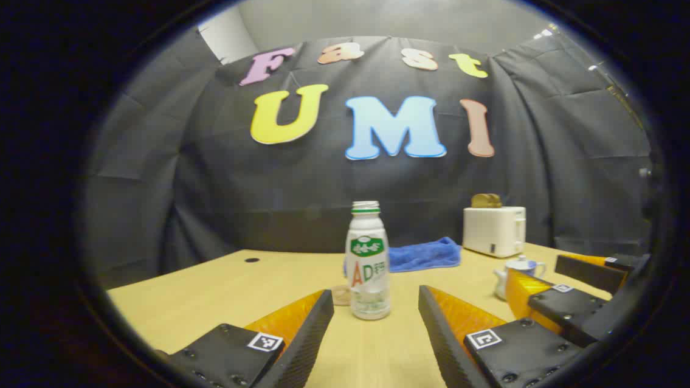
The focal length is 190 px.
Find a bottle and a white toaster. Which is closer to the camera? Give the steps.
Bottle: at (366, 263), depth ≈ 25.9 cm
White toaster: at (493, 232), depth ≈ 52.4 cm
Comparison: 25.9 < 52.4
Answer: bottle
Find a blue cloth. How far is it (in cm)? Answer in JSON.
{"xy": [428, 255], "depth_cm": 50.6}
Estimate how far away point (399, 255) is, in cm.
50.4
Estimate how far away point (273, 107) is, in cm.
69.6
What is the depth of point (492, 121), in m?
0.701
